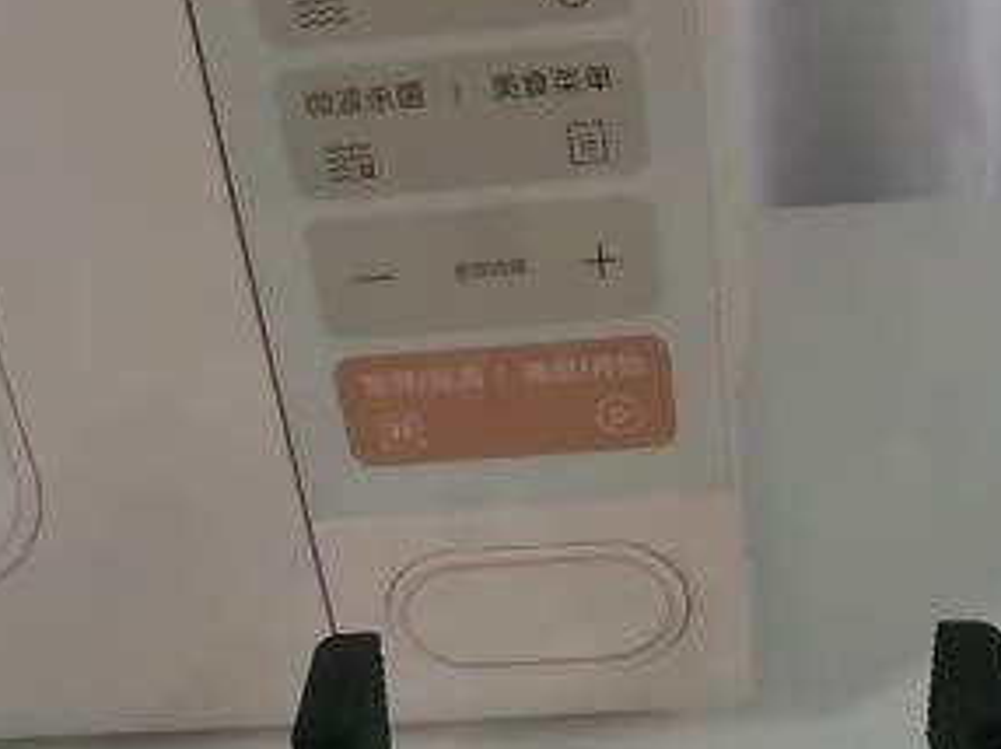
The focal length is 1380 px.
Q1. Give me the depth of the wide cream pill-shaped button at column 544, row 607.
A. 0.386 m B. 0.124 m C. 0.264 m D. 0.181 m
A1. C

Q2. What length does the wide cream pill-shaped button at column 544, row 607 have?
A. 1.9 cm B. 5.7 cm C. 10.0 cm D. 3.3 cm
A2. B

